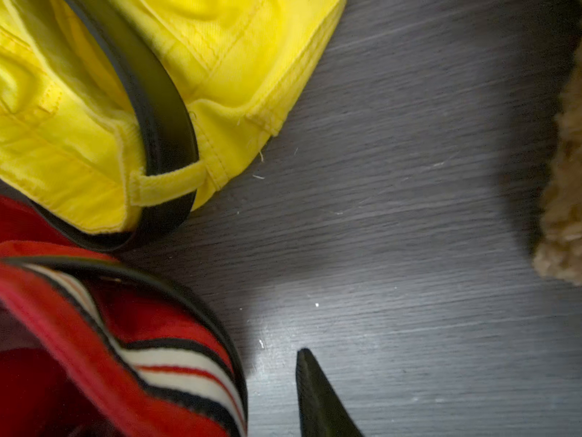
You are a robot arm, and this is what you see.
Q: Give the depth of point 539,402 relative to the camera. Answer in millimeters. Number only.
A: 143
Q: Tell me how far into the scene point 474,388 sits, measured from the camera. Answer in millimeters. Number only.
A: 145
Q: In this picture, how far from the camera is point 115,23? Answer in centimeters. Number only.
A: 10.0
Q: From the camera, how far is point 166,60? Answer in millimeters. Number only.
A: 116
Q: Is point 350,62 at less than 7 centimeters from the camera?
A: no
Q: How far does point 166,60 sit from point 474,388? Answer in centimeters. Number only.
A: 23.0
